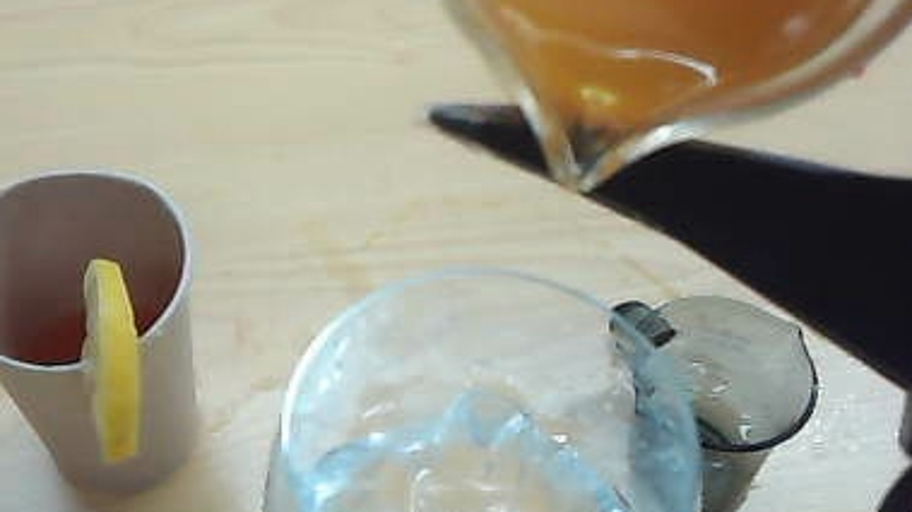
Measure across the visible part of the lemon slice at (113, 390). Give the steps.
Actual size ≈ 5.3 cm
Opposite edges: (104, 259), (118, 461)
Size in pixels = √((118 − 104)² + (461 − 259)²) = 202 px
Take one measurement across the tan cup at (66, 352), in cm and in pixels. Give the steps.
Actual size ≈ 10.1 cm
Opposite edges: (62, 174), (70, 479)
Size in pixels = √((70 − 62)² + (479 − 174)²) = 305 px
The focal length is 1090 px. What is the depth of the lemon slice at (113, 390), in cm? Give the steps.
Depth = focal length × actual size ÷ size in pixels = 1090 × 5.3 ÷ 202 = 28.6 cm
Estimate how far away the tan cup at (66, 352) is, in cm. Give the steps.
Depth = focal length × actual size ÷ size in pixels = 1090 × 10.1 ÷ 305 = 36.1 cm
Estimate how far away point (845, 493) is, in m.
0.387
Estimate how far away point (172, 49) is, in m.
0.505
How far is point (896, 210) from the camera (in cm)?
12.3
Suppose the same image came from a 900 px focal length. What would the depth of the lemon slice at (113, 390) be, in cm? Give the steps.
Depth = focal length × actual size ÷ size in pixels = 900 × 5.3 ÷ 202 = 23.6 cm
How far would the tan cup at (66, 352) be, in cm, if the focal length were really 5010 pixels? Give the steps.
Depth = focal length × actual size ÷ size in pixels = 5010 × 10.1 ÷ 305 = 165.9 cm
